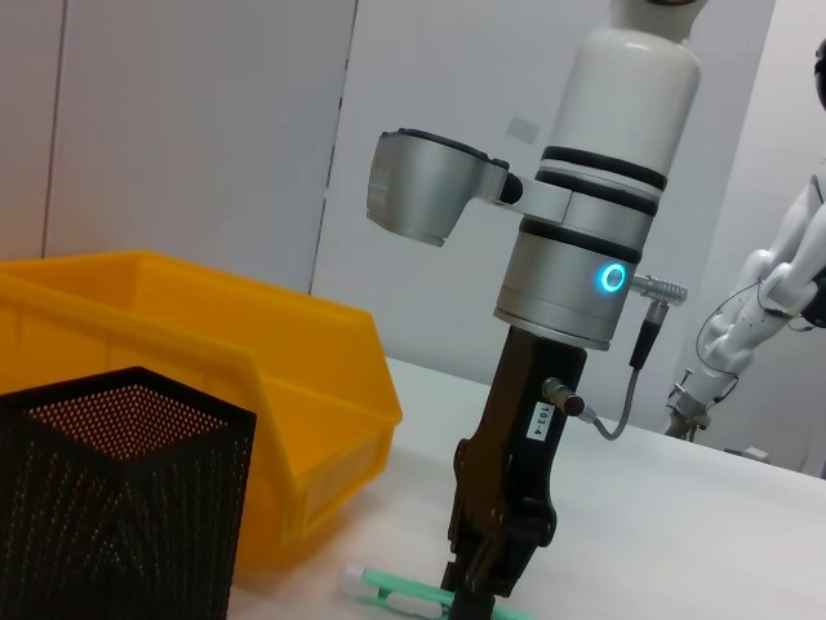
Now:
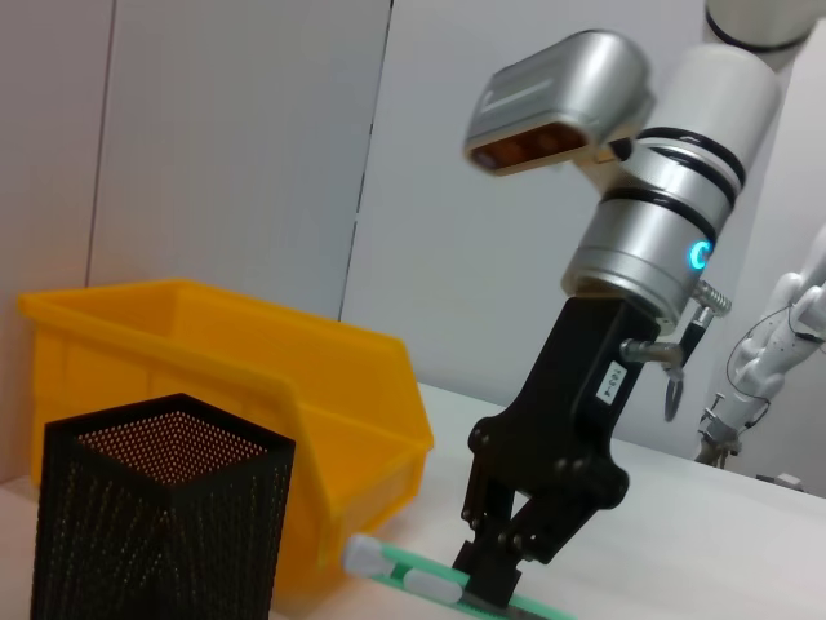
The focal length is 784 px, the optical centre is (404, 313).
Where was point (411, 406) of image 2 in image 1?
[379, 380]
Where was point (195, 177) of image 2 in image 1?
[157, 145]
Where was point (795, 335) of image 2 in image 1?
[764, 311]
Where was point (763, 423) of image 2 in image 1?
[732, 396]
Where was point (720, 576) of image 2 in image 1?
[686, 548]
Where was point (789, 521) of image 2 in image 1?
[754, 493]
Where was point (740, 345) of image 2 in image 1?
[709, 321]
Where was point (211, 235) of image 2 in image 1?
[174, 206]
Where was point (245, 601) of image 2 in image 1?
[205, 577]
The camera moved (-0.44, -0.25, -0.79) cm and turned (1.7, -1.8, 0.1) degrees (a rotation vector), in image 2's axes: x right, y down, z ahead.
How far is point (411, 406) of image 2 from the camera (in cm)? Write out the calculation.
Same point in image 1: (379, 380)
Lens distortion: small
With the camera's turn undone = (379, 380) rotated by (-1.7, 1.8, -0.1) degrees = (404, 403)
Disparity in x = 404 - 411 = -7 px, too small to triangulate
Depth ≈ 50.8 cm
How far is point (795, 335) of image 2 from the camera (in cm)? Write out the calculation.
Same point in image 1: (764, 311)
Lens distortion: small
With the camera's turn undone = (764, 311) rotated by (-1.7, 1.8, -0.1) degrees = (794, 334)
Disparity in x = 794 - 795 = -1 px, too small to triangulate
Depth ≈ 182.9 cm
